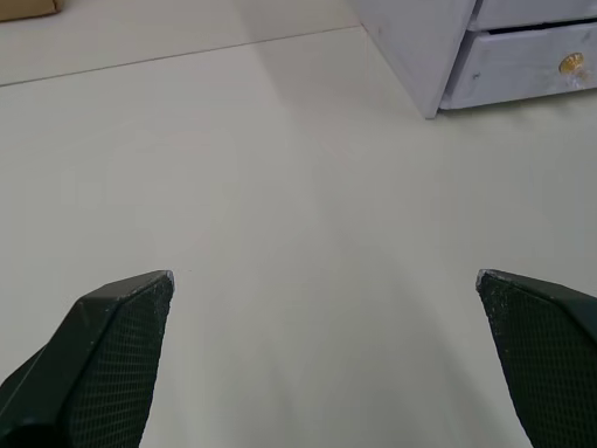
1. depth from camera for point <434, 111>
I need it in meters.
0.294
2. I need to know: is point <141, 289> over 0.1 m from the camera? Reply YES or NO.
NO.
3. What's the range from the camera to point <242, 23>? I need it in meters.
0.366
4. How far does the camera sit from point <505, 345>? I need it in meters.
0.090
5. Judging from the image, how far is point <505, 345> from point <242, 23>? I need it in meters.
0.341
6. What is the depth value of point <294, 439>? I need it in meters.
0.173
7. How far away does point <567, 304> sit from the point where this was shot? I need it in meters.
0.074
